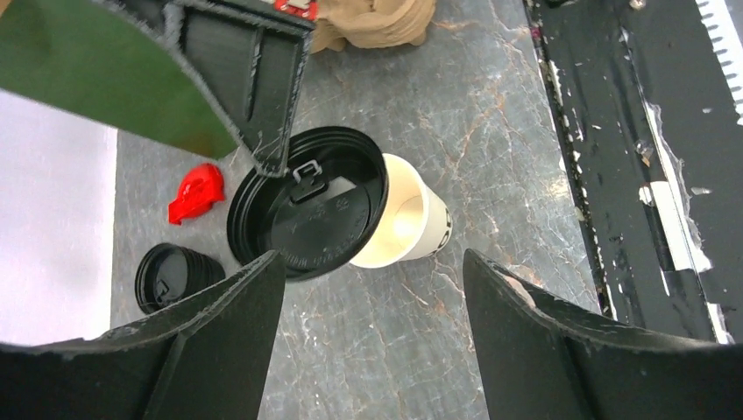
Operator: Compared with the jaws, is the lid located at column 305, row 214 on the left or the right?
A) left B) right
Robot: A)
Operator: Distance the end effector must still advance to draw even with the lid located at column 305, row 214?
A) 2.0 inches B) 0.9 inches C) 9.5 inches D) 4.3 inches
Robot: A)
